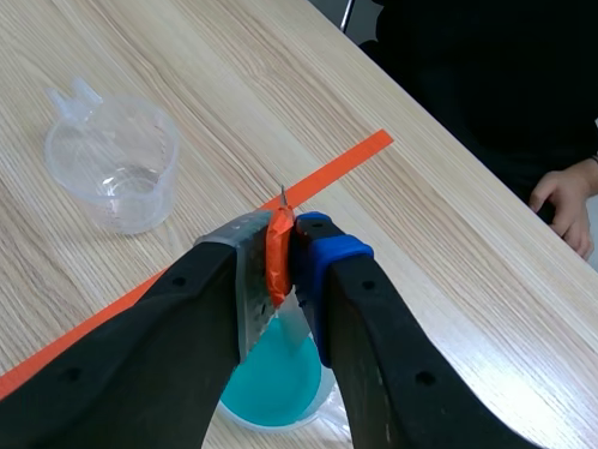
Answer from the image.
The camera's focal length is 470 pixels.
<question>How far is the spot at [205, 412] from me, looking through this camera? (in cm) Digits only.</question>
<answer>9.6</answer>
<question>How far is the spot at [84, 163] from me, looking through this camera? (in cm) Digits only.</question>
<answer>40.3</answer>
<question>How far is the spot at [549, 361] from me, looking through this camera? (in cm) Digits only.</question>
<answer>41.9</answer>
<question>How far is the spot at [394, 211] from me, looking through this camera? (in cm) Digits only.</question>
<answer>46.8</answer>
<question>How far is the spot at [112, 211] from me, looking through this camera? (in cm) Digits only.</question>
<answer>37.6</answer>
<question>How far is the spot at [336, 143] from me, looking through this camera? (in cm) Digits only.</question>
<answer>49.5</answer>
